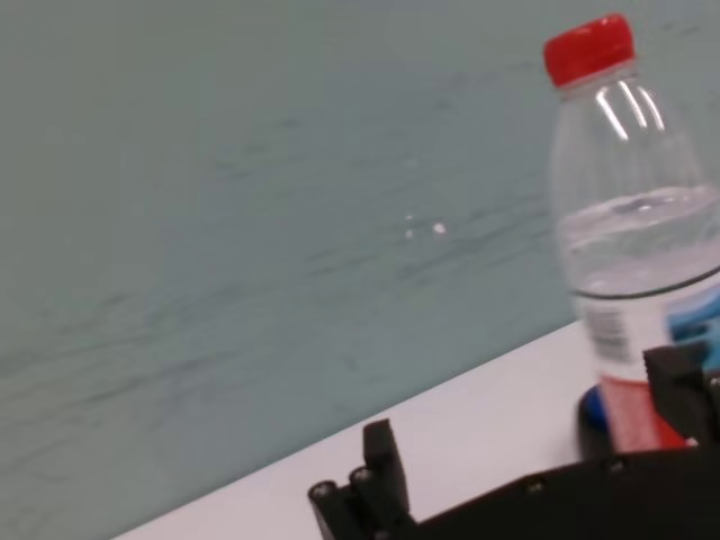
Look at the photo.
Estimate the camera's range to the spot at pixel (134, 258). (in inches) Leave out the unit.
18.9

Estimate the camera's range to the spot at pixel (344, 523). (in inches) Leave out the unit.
6.1

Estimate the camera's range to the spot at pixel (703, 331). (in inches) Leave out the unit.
10.0

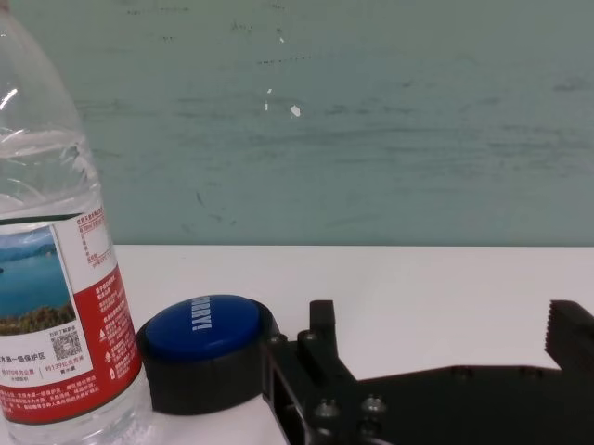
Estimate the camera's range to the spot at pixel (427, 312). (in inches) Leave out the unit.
14.8

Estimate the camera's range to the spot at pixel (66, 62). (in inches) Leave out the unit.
20.7

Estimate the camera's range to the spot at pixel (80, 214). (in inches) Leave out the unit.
9.0

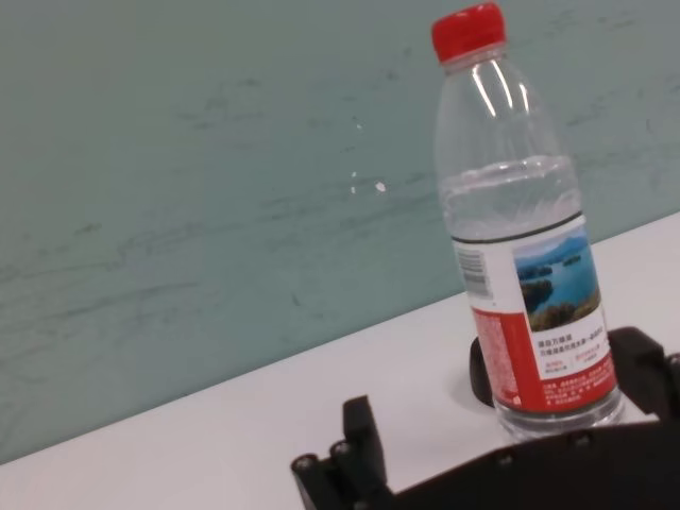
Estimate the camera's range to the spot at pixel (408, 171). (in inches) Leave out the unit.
23.2

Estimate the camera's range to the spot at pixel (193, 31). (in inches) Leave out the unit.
20.3

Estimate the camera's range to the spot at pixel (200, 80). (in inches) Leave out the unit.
20.6

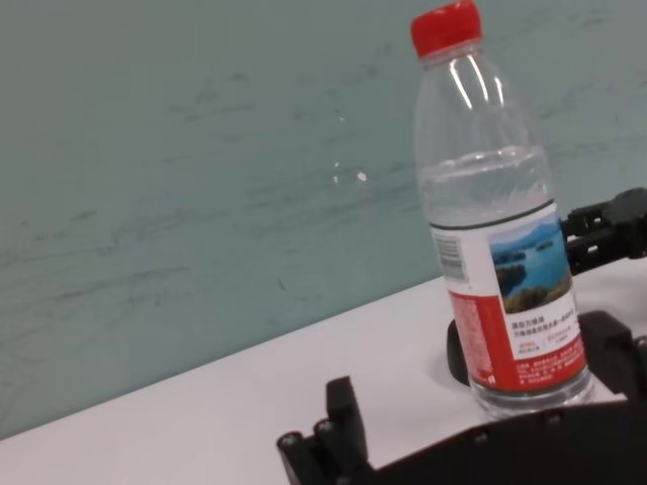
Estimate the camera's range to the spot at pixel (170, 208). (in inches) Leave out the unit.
21.1

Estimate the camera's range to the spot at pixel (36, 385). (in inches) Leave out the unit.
20.7

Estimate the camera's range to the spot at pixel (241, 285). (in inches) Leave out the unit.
22.3

